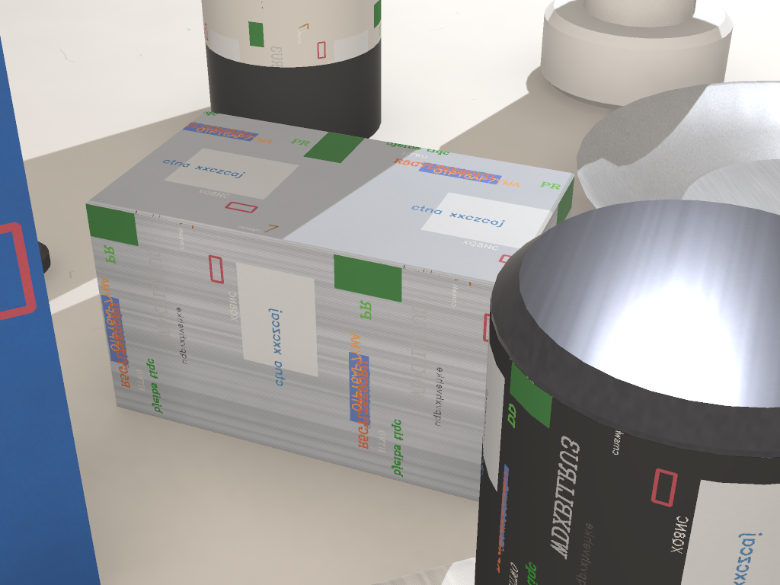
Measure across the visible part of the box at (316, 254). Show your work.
Real size ≈ 9.3 cm
Edges: (266, 445), (348, 135)
Apparent size = √((348 − 266)² + (445 − 135)²) = 321 px
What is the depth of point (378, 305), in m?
0.292
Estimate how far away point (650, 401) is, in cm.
15.4
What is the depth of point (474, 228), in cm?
29.8
